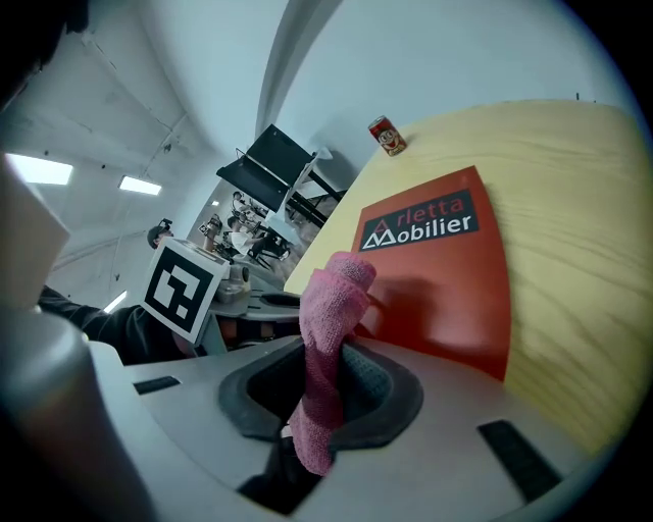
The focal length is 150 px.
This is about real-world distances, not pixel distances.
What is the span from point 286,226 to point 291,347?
1447mm

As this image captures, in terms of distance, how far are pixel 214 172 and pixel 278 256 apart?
2847mm

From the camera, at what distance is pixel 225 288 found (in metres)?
0.120

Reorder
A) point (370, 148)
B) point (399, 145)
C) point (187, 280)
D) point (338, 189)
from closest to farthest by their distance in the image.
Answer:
point (187, 280) → point (399, 145) → point (370, 148) → point (338, 189)

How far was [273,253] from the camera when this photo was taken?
286.3cm

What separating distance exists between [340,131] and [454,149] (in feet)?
4.274

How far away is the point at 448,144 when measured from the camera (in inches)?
7.70

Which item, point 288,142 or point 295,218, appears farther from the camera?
point 295,218

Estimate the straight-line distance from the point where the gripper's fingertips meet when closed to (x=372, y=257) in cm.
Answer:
10.8

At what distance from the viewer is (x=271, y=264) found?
3107 mm

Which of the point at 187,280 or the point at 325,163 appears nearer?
the point at 187,280

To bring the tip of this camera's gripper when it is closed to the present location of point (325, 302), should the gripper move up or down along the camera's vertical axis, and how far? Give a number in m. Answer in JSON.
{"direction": "up", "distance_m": 0.023}

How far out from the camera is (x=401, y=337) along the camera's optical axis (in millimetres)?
111

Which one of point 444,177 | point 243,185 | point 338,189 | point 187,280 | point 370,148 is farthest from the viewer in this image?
point 338,189

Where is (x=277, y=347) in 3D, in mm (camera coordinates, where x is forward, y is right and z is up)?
(80, -28, -53)

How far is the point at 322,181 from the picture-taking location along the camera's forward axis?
1590 mm

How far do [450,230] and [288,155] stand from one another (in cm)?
141.2

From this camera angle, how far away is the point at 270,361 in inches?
2.49

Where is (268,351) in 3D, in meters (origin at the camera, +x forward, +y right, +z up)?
(0.073, -0.031, -0.052)

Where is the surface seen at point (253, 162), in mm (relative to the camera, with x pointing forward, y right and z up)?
(1102, -601, 774)

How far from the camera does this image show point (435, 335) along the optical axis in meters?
0.092

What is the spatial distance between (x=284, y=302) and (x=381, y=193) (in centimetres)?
26.3

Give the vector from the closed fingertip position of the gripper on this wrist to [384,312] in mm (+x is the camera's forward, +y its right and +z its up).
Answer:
(29, 61, 0)

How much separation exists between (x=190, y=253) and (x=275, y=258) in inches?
114.31

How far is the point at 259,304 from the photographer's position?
0.136 metres

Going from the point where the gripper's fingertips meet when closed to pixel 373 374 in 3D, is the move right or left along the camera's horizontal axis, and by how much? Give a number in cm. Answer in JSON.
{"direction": "right", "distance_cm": 3.0}

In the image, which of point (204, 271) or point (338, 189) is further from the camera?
point (338, 189)
